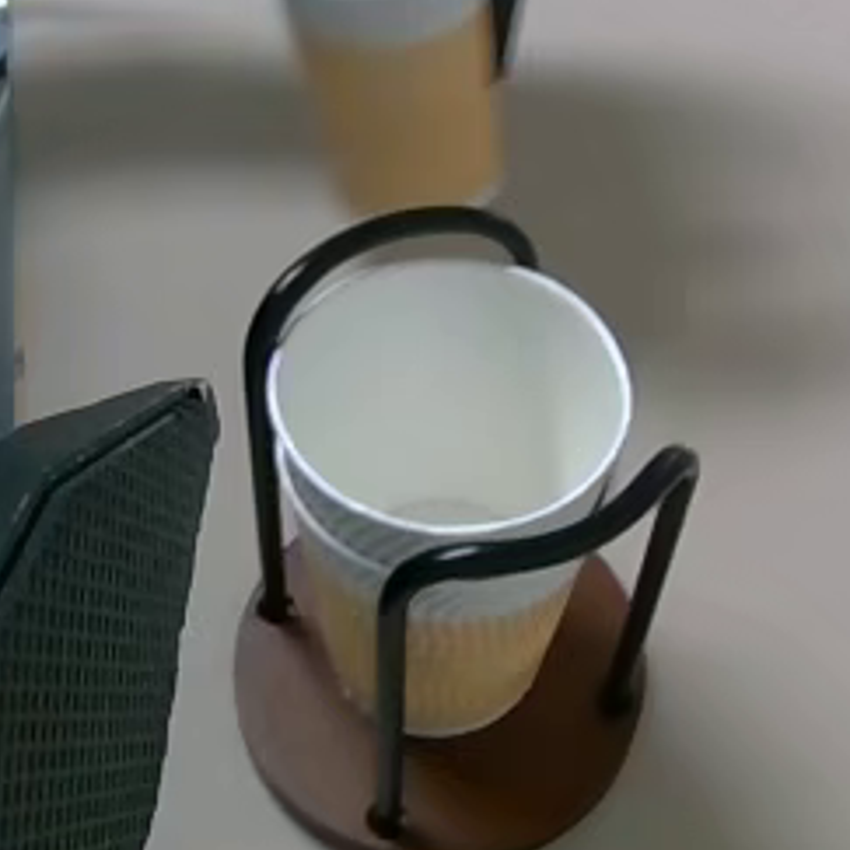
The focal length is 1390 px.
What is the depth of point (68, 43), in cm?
50.4
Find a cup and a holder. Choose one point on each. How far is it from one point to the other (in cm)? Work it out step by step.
Cup: at (400, 36), depth ≈ 38.8 cm
Holder: at (470, 802), depth ≈ 32.3 cm
Offset in the image plane ≈ 19.2 cm
Depth offset = 38.8 - 32.3 = 6.5 cm
Total distance = sqrt(offset in the image plane^2 + depth offset^2) = sqrt(19.2^2 + 6.5^2) = 20.3 cm
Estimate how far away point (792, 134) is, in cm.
50.6
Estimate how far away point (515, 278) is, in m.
0.290
